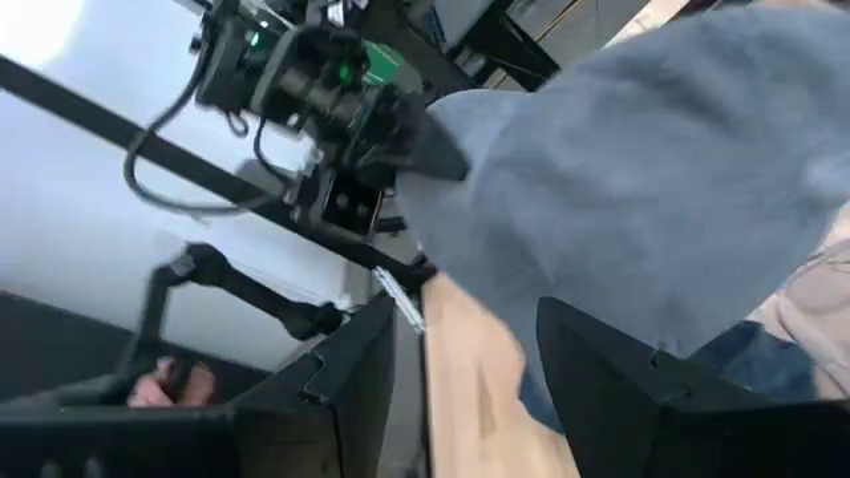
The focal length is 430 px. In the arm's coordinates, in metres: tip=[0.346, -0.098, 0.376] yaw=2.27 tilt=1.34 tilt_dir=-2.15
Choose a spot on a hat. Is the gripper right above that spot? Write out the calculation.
Hat: pixel (664, 173)
Where the gripper would land: below the picture
Error right in the picture ≈ 0.046 m
Error up in the picture ≈ 0.081 m
Picture right, in the arm's axes = (cos(yaw), sin(yaw)) = (cos(2.27), sin(2.27)) = (-0.644, 0.765)
Picture up, in the arm's axes = (-sin(yaw), cos(yaw)) = (-0.765, -0.644)
Move = error right × picture right + error up × picture up = 0.046 × (-0.644, 0.765) + 0.081 × (-0.765, -0.644) = (-0.092, -0.017) m
Goal = tip + move = (0.346, -0.098) + (-0.092, -0.017) = (0.254, -0.115) m
Distance to move = √((-0.092)² + (-0.017)²) = 0.094 m
Lined up (within 0.02 m)? 0.094 ≥ 0.02, so no
